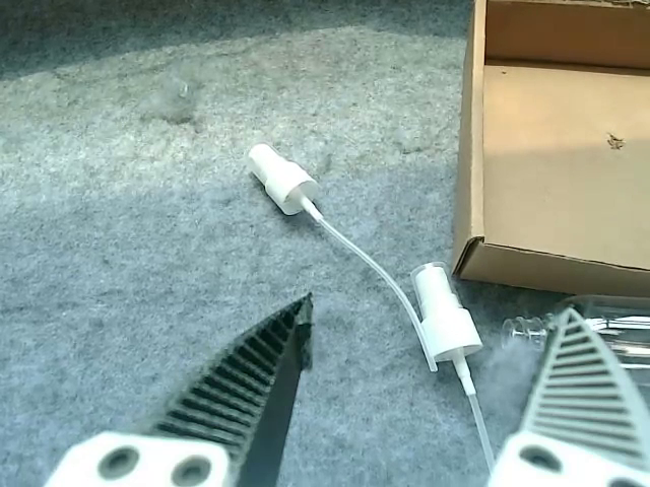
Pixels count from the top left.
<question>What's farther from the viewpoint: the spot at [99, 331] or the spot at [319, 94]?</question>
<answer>the spot at [319, 94]</answer>
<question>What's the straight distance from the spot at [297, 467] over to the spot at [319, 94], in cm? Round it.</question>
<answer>20 centimetres</answer>
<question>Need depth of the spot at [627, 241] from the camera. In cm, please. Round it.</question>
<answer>22 centimetres</answer>
